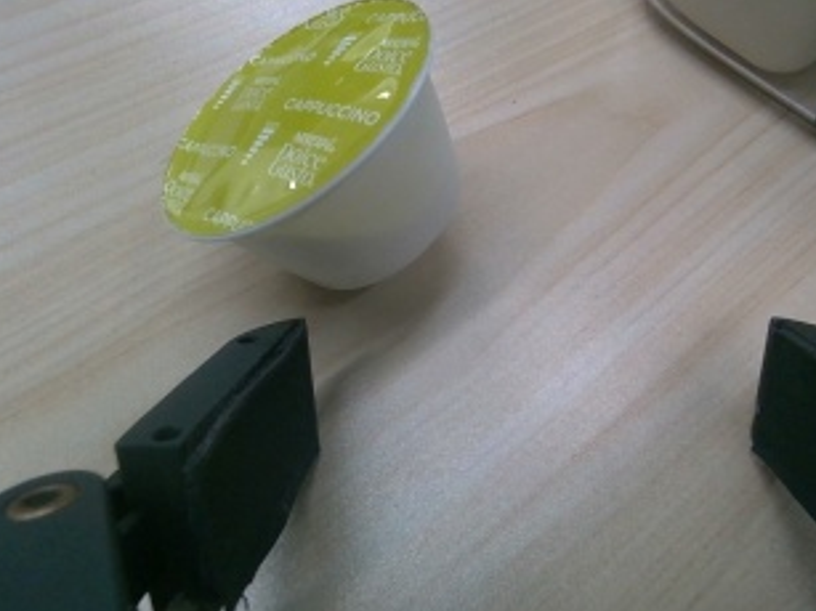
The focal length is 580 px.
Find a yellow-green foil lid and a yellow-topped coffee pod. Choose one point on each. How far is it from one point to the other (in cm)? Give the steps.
Yellow-green foil lid: at (301, 112), depth ~ 9.3 cm
Yellow-topped coffee pod: at (312, 176), depth ~ 8.5 cm
Offset in the image plane ~ 1.3 cm
Depth offset = 9.3 - 8.5 = 0.8 cm
Straight-line distance = sqrt(offset in the image plane**2 + depth offset**2) = sqrt(1.3**2 + 0.8**2) = 1.5 cm
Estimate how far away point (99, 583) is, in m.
0.05
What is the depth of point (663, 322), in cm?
11.8
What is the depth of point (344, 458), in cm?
10.4
